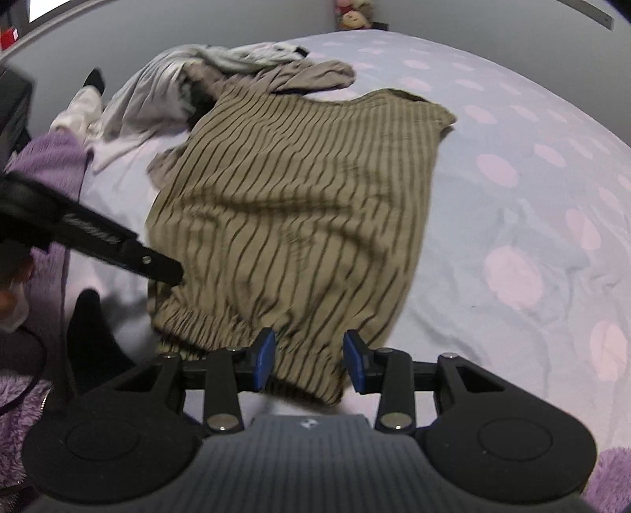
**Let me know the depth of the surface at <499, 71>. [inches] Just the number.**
24.7

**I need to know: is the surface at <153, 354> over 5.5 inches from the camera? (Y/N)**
Y.

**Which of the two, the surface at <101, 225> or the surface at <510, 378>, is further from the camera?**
surface at <510, 378>

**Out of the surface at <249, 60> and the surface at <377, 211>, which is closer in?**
surface at <377, 211>

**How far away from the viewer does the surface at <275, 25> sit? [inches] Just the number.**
51.5

